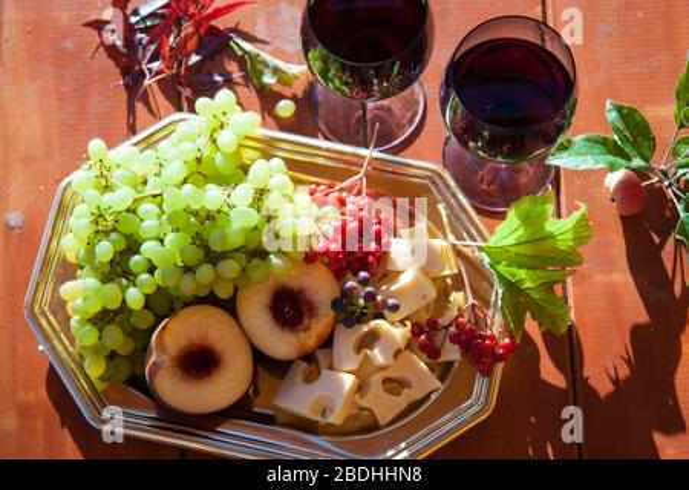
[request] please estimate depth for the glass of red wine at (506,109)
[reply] Around 0.982 m.
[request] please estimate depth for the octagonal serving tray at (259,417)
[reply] Around 1.026 m.
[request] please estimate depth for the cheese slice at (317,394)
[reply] Around 0.998 m.
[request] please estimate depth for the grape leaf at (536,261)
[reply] Around 0.985 m.
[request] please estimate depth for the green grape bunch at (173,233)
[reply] Around 0.976 m.
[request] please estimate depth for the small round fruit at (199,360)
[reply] Around 0.998 m.
